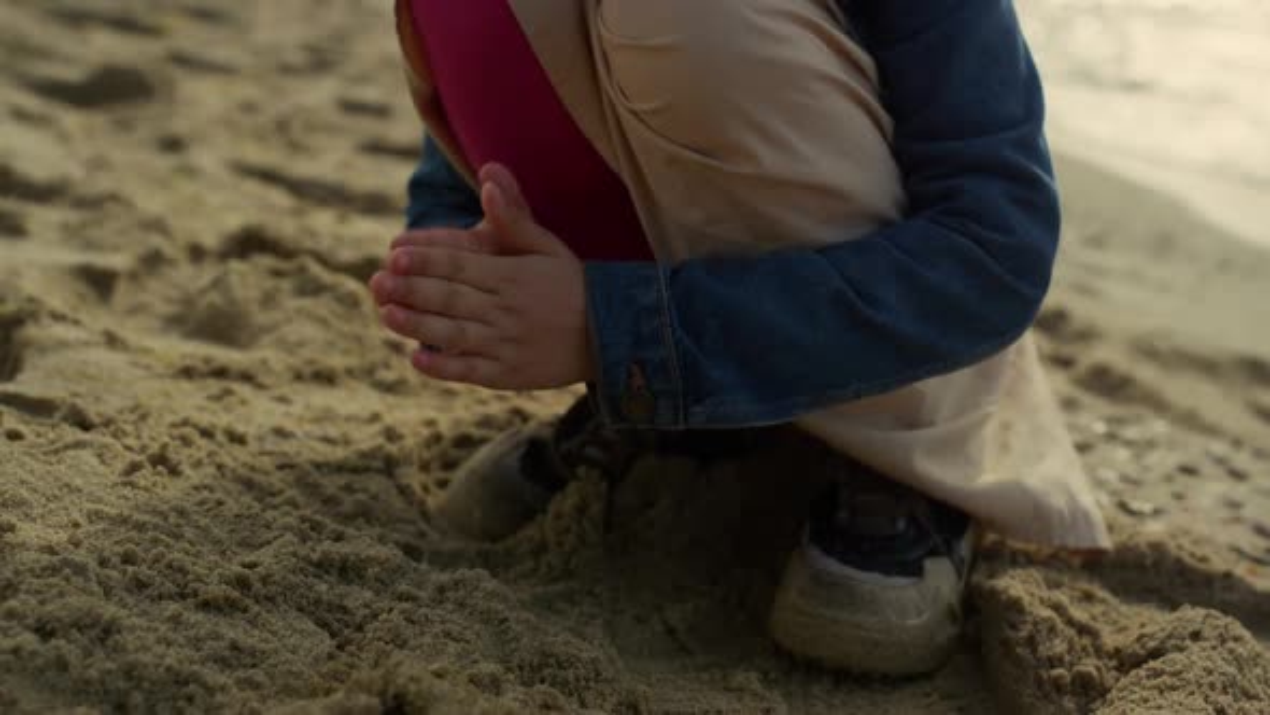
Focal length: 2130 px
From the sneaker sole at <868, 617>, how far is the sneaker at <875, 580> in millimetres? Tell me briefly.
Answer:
Roughly 21 mm.
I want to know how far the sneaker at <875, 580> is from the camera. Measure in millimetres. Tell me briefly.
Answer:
1074 mm.
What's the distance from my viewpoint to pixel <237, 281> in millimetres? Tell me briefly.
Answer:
Around 1407 mm.
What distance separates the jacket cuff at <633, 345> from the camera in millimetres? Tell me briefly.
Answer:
Approximately 1000 mm.
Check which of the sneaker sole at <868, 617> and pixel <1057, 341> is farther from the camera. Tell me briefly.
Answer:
Probably pixel <1057, 341>.
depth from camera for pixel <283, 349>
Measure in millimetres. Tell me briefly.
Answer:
Its depth is about 1340 mm.
